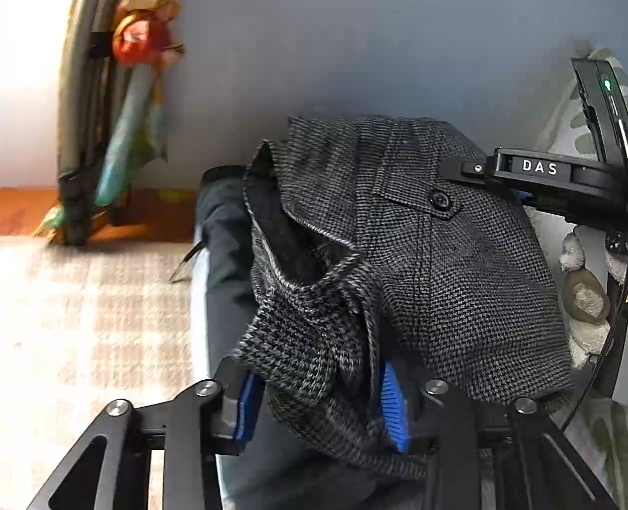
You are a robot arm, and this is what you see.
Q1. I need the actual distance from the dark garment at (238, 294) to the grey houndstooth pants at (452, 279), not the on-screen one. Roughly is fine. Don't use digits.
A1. one hundred twenty-one millimetres

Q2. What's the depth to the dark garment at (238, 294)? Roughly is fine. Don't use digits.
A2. one hundred sixty-one millimetres

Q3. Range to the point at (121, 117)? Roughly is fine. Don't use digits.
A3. one hundred seventy-two millimetres

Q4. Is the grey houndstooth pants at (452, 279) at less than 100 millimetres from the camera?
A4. nope

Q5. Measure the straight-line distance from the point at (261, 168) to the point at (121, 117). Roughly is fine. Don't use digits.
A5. one hundred eighteen millimetres

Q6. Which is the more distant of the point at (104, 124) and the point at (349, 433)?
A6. the point at (104, 124)

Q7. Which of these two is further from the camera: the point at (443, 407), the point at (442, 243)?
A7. the point at (442, 243)

